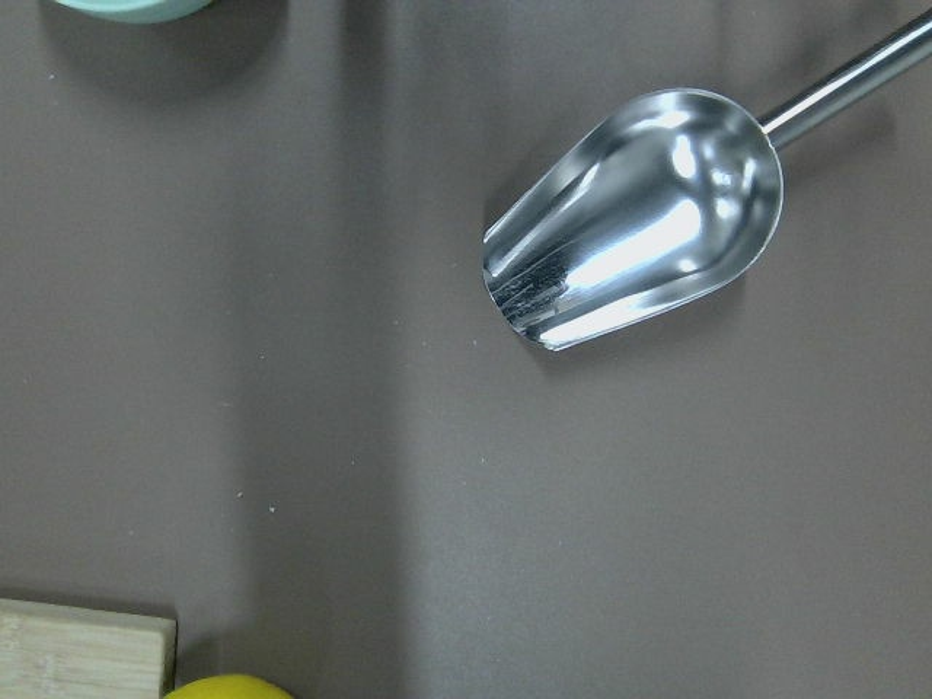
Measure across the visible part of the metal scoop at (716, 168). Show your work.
True size: about 8.6 cm
Endpoints: (683, 89), (755, 258)
Size in the image = sqrt((755 - 683)^2 + (258 - 89)^2) = 184 px
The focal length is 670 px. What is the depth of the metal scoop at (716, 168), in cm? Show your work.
Distance from the camera = focal length * true size / size in the image = 670 * 8.6 / 184 = 31.3 cm
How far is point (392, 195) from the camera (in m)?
0.360
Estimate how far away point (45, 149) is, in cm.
36.4
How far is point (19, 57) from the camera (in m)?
0.362
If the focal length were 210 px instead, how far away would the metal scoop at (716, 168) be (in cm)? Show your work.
Distance from the camera = focal length * true size / size in the image = 210 * 8.6 / 184 = 9.8 cm
